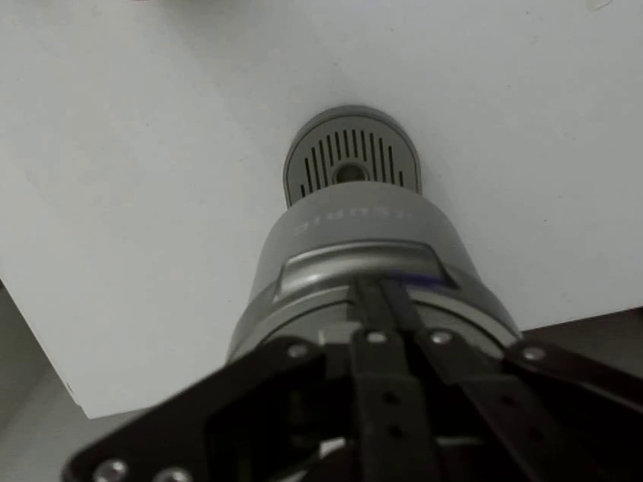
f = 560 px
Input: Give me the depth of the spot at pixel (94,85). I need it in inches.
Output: 18.2
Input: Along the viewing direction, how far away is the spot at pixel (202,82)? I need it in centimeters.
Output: 45.9
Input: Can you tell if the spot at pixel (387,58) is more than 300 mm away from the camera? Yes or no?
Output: Yes.
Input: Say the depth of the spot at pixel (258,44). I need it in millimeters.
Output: 445
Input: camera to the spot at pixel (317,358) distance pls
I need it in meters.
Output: 0.119
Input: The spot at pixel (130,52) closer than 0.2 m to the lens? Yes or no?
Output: No.
